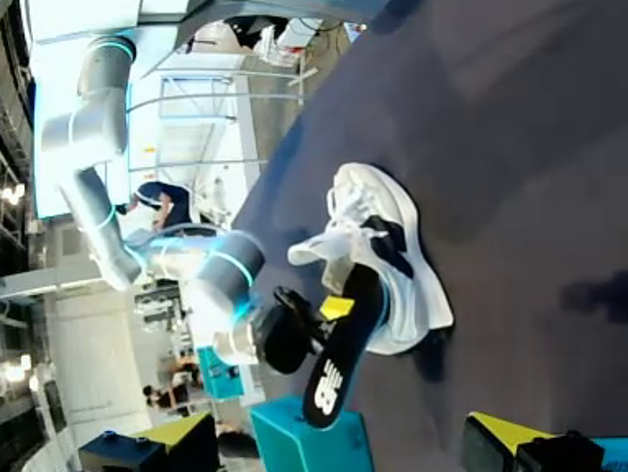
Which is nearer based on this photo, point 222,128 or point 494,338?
point 494,338

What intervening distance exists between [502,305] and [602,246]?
0.448 feet

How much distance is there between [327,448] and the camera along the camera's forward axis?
554 mm

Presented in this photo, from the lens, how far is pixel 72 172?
53.8 cm

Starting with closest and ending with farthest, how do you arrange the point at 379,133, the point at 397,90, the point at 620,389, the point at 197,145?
the point at 620,389
the point at 397,90
the point at 379,133
the point at 197,145

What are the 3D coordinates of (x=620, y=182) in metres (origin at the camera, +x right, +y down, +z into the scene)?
(0.264, -0.060, 0.213)

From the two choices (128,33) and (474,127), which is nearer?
(474,127)

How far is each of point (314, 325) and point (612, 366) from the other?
0.383 metres

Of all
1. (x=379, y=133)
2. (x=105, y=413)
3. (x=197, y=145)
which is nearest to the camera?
(x=379, y=133)

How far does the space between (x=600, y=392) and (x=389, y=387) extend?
0.355 metres

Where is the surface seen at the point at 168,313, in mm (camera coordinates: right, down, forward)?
(-2617, 1301, 5680)

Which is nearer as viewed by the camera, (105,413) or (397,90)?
(397,90)

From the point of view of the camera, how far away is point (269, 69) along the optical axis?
2.901 m

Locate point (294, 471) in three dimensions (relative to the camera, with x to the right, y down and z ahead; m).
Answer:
(-0.068, 0.652, 0.809)

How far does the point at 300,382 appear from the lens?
849 mm

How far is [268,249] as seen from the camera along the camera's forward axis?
38.29 inches

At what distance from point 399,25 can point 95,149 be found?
1.792 ft

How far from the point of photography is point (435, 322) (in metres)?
0.413

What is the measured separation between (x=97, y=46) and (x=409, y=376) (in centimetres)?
88.9

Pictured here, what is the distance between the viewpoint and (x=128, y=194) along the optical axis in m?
1.970

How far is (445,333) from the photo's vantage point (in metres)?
0.415

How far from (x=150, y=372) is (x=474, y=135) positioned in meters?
6.826

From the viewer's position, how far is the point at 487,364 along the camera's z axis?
35.2cm
